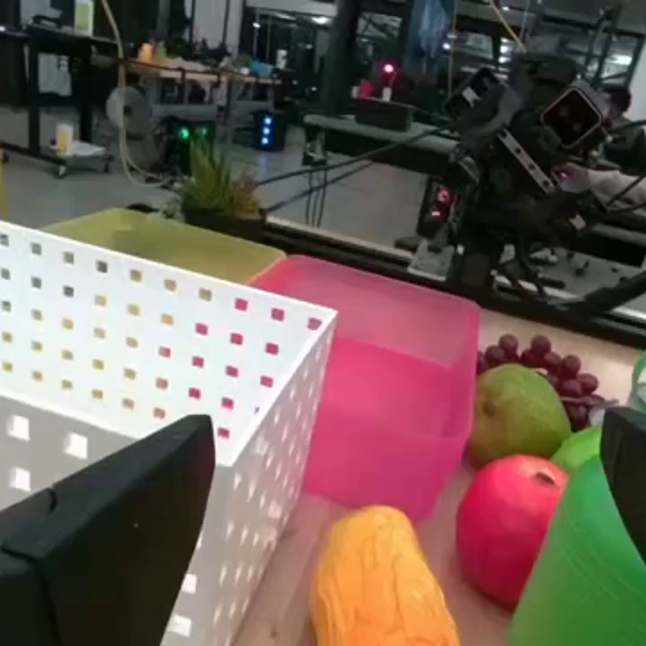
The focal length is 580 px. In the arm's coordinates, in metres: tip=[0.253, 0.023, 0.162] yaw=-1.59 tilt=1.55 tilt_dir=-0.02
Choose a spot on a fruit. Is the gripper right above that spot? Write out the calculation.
Fruit: pixel (512, 499)
Where the gripper would land: below the image
Error right in the image ≈ 0.093 m
Error up in the image ≈ 0.144 m
Image right, in the arm's axes = (cos(yaw), sin(yaw)) = (cos(-1.59), sin(-1.59)) = (-0.019, -1.000)
Image up, in the arm's axes = (-sin(yaw), cos(yaw)) = (1.000, -0.019)
Move = error right × image right + error up × image up = 0.093 × (-0.019, -1.000) + 0.144 × (1.000, -0.019) = (0.142, -0.096) m
New position = tip + move = (0.253, 0.023) + (0.142, -0.096) = (0.395, -0.073) m
Distance to move = √(0.142² + (-0.096)²) = 0.171 m
Lined up (within 0.02 m)? 0.171 ≥ 0.02, so no
